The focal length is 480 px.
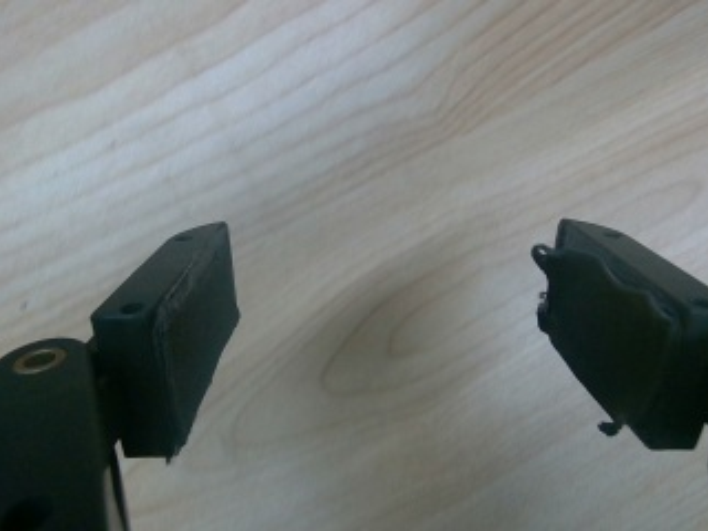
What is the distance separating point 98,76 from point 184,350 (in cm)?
10.6

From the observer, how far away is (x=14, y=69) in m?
0.144

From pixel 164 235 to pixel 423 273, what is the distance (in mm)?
76

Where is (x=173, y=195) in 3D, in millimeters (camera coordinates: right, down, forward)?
(-53, -21, 141)

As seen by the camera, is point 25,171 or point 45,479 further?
point 25,171

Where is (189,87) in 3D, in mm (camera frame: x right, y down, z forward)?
(-49, -53, 143)

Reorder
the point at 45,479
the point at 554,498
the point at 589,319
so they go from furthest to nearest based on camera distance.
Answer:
the point at 554,498, the point at 589,319, the point at 45,479

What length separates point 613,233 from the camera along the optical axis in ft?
0.314

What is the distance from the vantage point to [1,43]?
0.145 metres

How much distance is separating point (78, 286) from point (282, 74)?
0.087 metres

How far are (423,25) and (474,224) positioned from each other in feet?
0.205

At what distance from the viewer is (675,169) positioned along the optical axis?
0.460ft

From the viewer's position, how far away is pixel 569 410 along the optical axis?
0.446 feet

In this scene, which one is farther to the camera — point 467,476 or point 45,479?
point 467,476

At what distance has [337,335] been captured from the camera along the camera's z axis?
0.453 ft

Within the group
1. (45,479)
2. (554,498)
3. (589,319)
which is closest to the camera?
(45,479)

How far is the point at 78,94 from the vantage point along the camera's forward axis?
0.471 ft

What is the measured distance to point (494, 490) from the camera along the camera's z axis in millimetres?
135

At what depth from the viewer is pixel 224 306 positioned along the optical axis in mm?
102

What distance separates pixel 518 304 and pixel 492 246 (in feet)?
0.060

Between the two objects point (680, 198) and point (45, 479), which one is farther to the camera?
point (680, 198)

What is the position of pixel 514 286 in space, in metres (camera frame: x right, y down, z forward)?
(0.047, 0.006, 0.138)

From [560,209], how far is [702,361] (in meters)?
0.076
